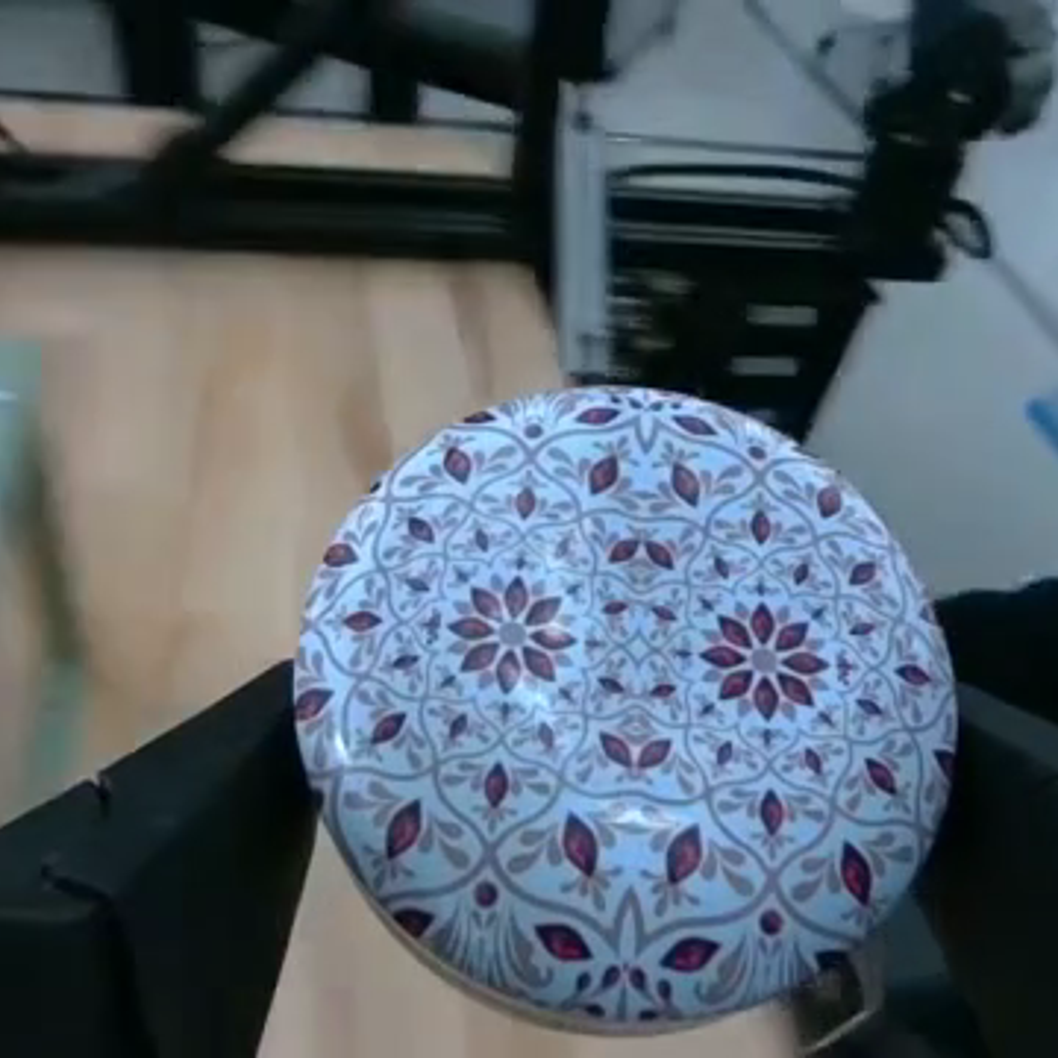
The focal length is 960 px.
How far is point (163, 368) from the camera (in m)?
0.443
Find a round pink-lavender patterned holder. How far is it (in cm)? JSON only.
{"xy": [624, 689], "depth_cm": 8.4}
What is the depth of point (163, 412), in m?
0.422
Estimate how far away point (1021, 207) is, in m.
2.566
